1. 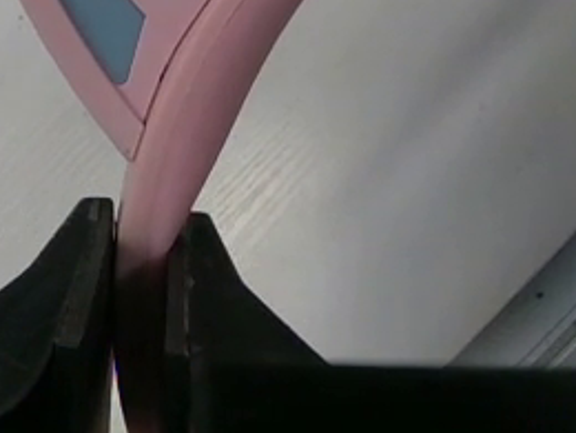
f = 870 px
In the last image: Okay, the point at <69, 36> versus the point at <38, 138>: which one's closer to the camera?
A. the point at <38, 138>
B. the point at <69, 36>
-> B
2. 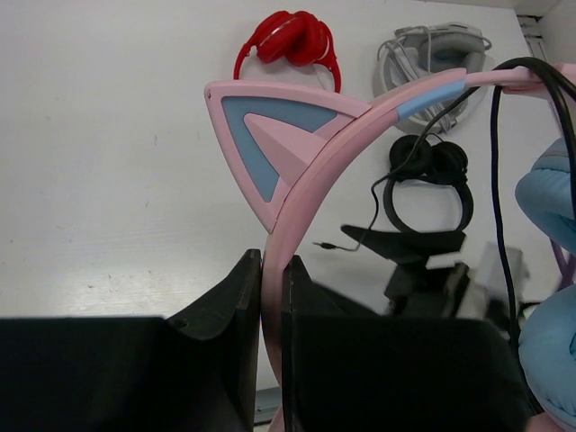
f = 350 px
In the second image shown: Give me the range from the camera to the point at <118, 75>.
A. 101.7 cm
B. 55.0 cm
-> B
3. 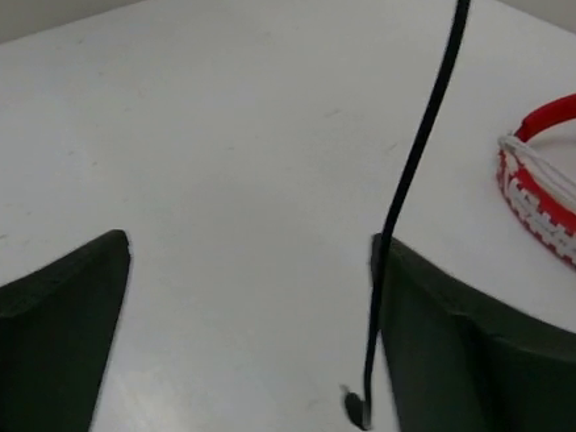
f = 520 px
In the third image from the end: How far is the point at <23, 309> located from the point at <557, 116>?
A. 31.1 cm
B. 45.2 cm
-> A
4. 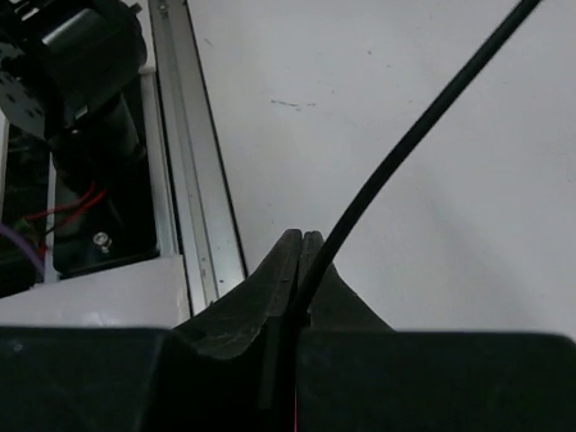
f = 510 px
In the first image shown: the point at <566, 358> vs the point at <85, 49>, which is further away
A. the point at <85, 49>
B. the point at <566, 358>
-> B
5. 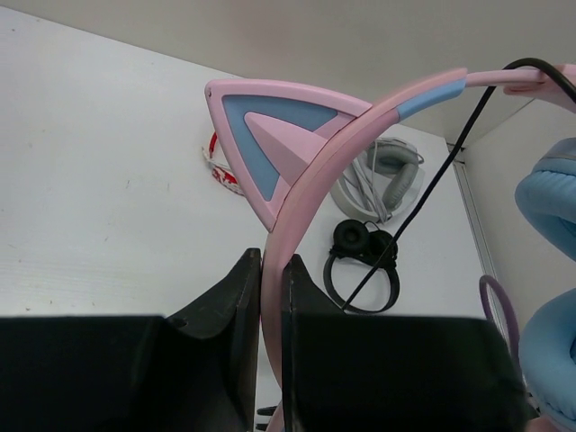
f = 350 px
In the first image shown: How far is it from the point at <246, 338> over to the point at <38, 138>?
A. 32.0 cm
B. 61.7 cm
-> A
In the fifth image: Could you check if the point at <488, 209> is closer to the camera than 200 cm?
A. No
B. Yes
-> B
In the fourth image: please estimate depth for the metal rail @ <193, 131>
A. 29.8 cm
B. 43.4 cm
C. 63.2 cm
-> B
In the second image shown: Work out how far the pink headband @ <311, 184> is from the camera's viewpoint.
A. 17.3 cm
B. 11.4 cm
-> B
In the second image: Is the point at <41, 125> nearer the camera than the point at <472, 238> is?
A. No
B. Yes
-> B
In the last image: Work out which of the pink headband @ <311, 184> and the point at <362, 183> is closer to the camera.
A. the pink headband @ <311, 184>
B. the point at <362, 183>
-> A
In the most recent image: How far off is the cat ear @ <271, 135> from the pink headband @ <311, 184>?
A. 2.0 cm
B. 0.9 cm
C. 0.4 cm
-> A
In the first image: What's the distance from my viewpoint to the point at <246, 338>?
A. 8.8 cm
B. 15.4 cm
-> A
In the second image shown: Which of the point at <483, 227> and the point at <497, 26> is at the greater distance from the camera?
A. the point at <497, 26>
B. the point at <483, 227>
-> A
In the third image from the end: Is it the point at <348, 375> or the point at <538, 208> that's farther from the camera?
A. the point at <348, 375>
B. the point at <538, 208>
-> B
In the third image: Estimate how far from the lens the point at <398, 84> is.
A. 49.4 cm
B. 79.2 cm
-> A
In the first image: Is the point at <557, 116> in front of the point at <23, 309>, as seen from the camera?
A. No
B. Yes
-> A
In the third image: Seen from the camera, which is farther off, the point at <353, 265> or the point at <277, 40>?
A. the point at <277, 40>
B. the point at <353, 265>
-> A
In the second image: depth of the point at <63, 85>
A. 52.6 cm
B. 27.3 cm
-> A
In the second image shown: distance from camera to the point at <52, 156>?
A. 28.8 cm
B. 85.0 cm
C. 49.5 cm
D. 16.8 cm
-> C
